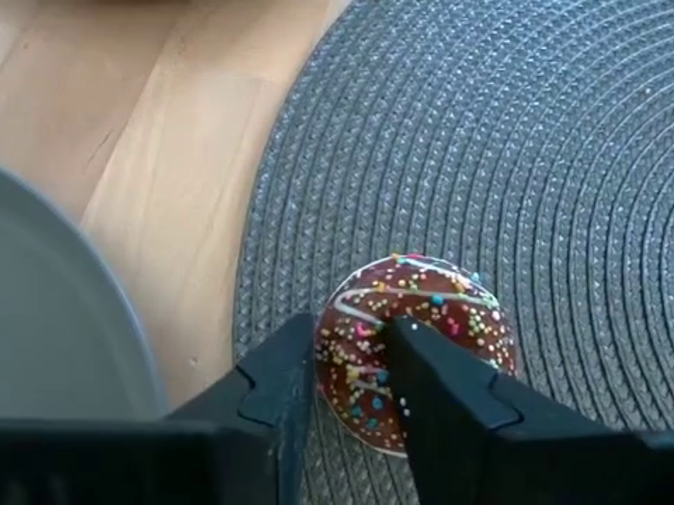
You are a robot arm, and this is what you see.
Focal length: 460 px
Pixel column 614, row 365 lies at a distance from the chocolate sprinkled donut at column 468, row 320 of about 5 centimetres.
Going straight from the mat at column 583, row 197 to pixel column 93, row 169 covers 15 centimetres.
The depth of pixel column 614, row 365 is 13 centimetres.
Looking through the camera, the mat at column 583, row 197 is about 14 centimetres away.
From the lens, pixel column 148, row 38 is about 15 centimetres away.
